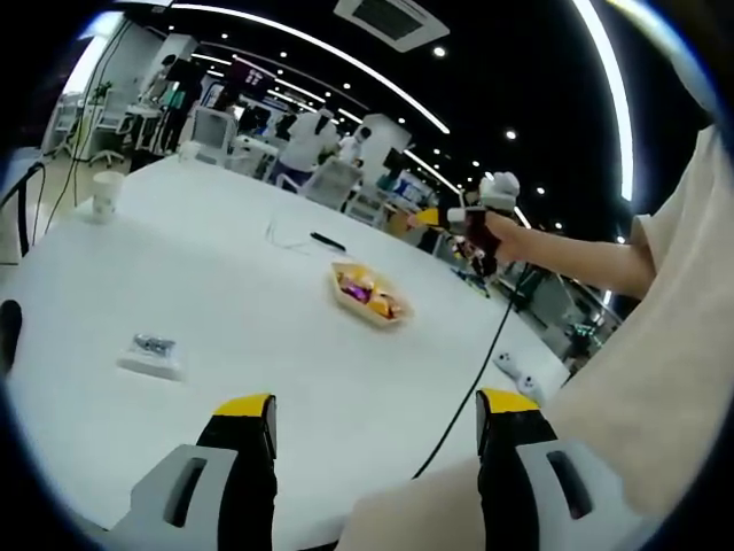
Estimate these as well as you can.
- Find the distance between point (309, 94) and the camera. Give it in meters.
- The camera sees point (309, 94) at a depth of 4.523 m.
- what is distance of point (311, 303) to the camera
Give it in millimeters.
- The distance between the lens and point (311, 303) is 434 mm.
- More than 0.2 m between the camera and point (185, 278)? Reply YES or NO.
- YES
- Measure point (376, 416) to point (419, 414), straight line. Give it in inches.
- The vector from point (376, 416) to point (419, 414) has a length of 3.1 in.
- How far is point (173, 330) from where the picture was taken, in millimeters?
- Point (173, 330) is at a depth of 216 mm.
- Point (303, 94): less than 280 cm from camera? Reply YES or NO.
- NO
